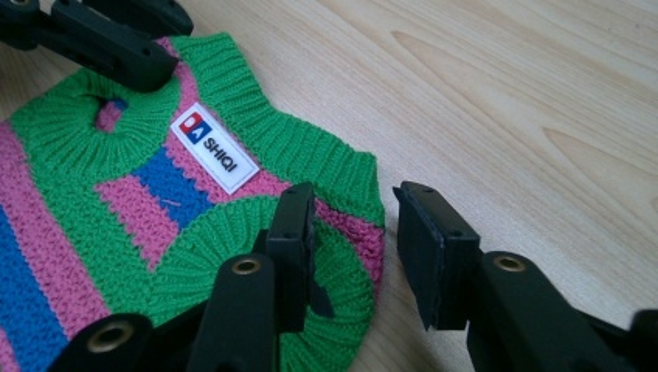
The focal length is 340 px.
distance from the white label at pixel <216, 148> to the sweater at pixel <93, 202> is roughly 52 millimetres
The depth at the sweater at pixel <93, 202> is 124 millimetres.
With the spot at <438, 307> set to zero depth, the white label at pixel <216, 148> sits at 46 millimetres.
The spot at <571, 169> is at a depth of 118 millimetres.
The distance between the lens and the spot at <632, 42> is 139 millimetres.
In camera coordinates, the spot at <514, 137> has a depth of 126 millimetres.
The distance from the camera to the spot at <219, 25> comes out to 170 millimetres.
